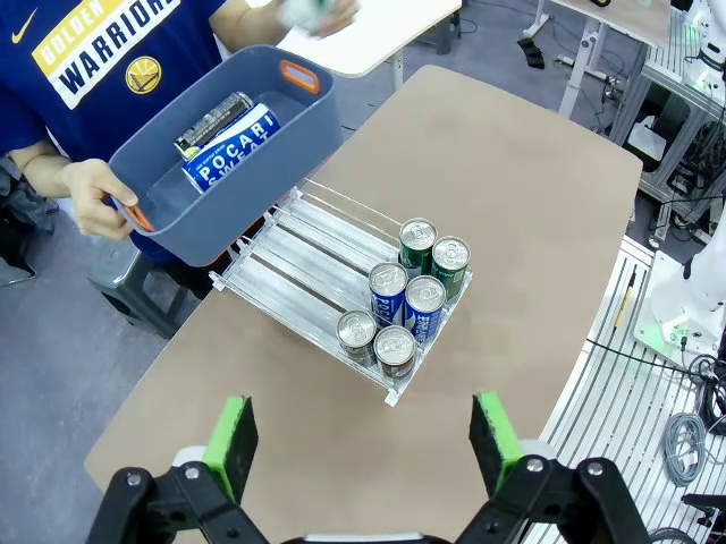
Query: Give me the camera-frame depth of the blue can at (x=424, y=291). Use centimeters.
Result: 51.5 cm
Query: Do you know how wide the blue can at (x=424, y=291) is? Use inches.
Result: 1.8 in
